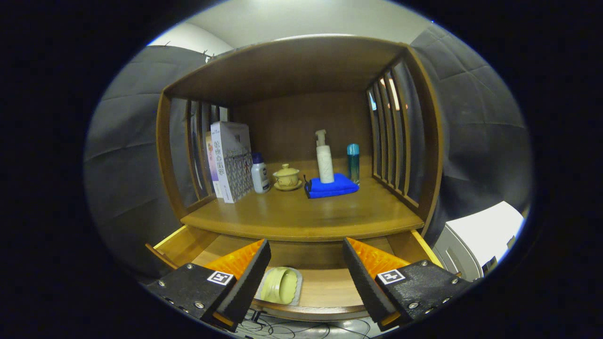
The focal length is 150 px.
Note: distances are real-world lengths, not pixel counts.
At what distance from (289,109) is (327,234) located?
0.451 meters

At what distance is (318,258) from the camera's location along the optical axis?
0.280 m

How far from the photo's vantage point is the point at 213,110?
413mm

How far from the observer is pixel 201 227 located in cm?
24.6

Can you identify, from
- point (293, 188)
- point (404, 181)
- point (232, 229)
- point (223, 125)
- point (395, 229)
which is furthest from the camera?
point (293, 188)

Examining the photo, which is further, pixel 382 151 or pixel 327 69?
pixel 382 151

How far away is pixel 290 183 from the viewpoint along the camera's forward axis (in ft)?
1.482

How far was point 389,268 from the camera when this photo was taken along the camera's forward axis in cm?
7.7

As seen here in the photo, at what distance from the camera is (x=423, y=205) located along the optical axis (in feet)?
0.653

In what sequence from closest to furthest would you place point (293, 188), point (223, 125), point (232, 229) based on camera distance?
point (232, 229) < point (223, 125) < point (293, 188)

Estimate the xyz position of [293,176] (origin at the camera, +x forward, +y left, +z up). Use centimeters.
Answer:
(44.9, 3.5, -0.2)

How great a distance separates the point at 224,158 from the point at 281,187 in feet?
0.622

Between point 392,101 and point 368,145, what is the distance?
0.232 m

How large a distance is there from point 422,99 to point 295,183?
0.403m

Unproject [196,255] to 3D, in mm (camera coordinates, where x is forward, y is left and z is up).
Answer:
(261, 271, -229)

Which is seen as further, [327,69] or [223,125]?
[223,125]

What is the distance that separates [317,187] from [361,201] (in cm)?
12.7

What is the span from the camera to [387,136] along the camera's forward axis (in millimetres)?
352

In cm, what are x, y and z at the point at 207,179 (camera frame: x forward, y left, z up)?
(39.7, 29.1, -1.2)

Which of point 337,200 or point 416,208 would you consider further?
point 337,200

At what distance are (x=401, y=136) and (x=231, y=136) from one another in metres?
0.439

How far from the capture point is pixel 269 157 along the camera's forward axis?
53.4cm

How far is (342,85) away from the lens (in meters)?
0.379
